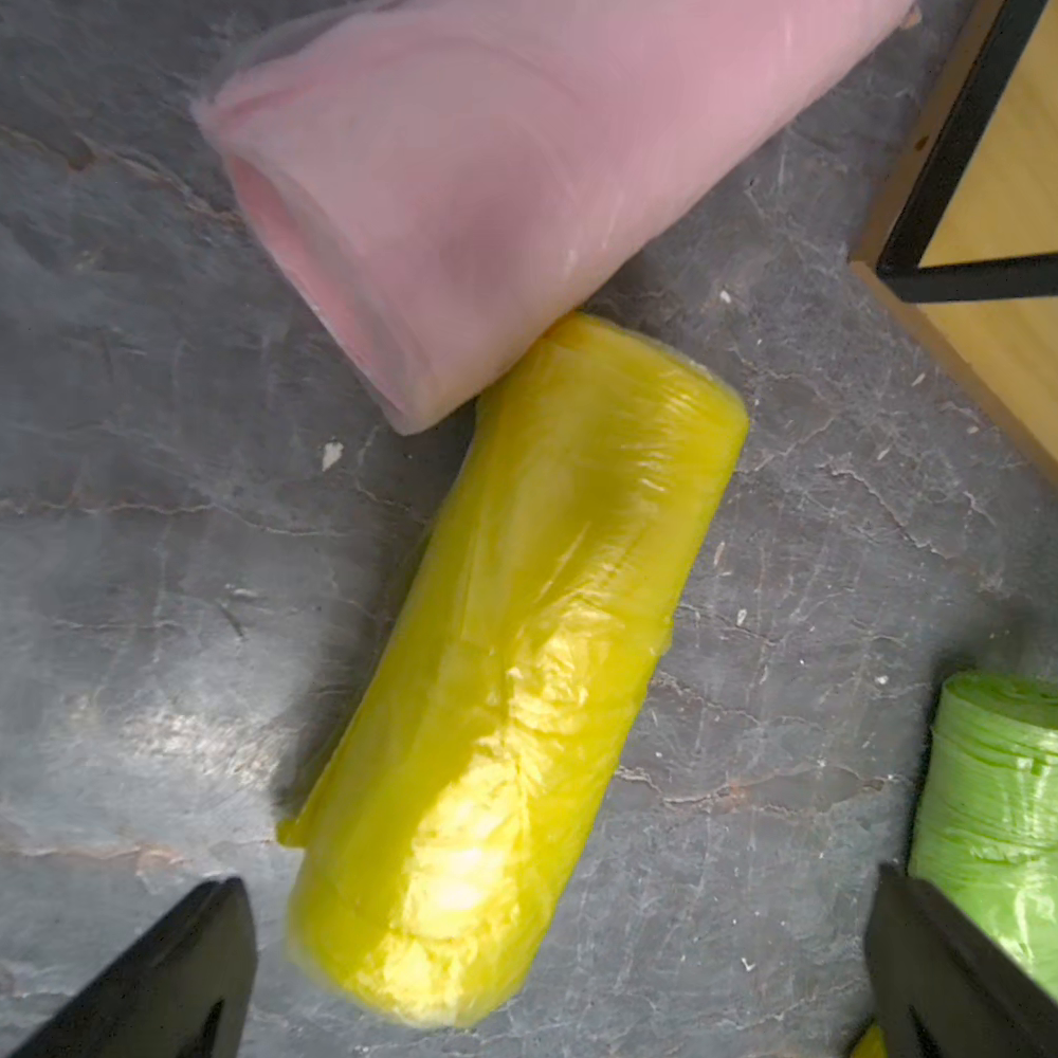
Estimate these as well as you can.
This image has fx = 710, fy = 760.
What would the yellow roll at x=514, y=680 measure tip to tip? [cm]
close to 12.9 cm
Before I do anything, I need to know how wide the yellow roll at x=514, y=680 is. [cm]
Close to 5.3 cm.
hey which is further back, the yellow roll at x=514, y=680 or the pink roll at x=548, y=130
the yellow roll
